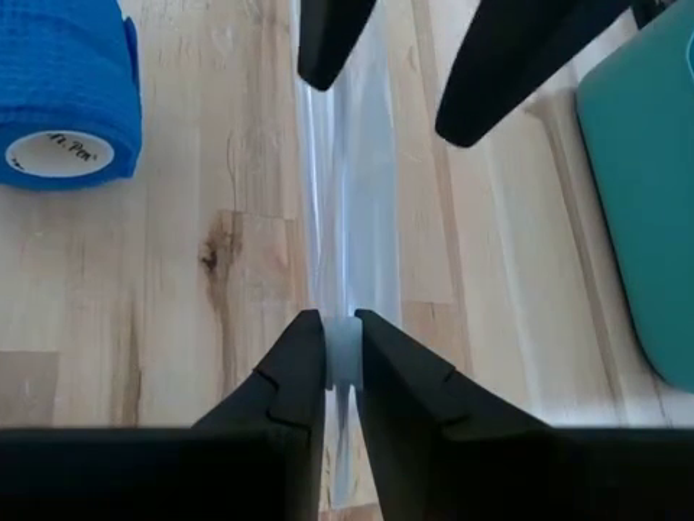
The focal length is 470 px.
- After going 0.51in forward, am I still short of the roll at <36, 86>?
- Yes.
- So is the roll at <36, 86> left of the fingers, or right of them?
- Left.
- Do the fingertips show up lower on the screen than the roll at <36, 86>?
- Yes.
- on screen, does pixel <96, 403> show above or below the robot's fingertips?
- Below.
